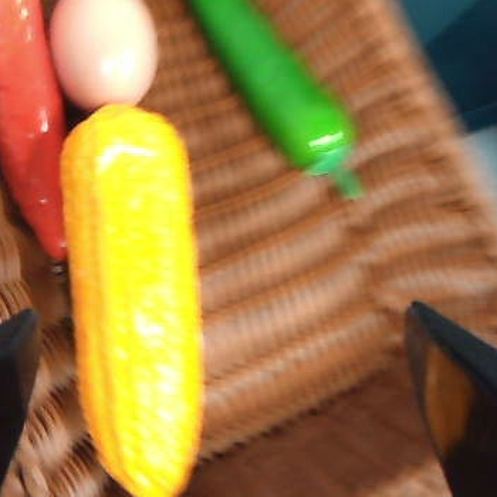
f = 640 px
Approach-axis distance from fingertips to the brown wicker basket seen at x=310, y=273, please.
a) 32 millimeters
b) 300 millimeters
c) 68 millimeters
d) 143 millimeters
d
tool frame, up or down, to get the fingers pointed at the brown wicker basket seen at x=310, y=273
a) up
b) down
b
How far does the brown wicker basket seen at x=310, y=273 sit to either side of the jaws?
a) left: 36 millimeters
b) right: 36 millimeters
b
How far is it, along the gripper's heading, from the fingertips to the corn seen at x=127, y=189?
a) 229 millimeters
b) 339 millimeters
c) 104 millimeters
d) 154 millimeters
c
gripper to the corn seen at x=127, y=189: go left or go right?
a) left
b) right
a
